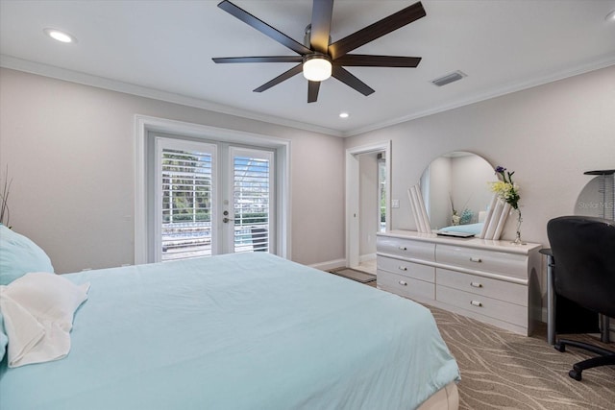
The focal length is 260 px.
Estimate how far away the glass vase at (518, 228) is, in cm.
285.4
